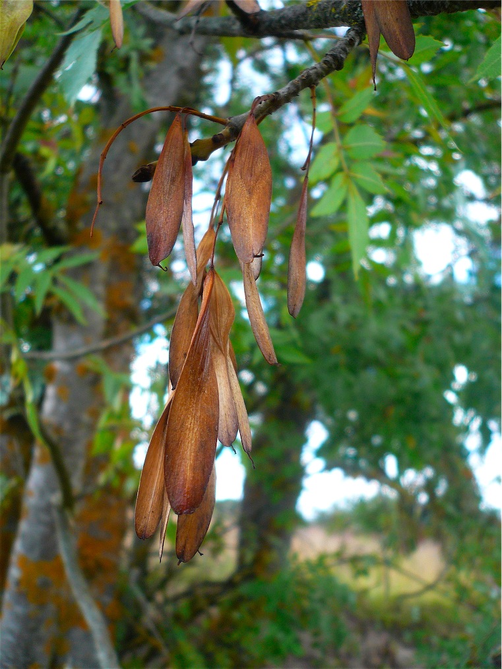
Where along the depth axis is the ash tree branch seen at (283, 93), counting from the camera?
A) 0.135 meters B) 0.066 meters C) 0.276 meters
A

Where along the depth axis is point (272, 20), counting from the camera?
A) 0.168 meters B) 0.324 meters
A

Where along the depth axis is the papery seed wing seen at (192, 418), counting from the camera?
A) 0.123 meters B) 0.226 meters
A

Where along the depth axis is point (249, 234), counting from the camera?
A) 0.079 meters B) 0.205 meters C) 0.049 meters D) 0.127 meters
D

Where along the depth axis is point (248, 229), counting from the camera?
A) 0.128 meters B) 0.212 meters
A

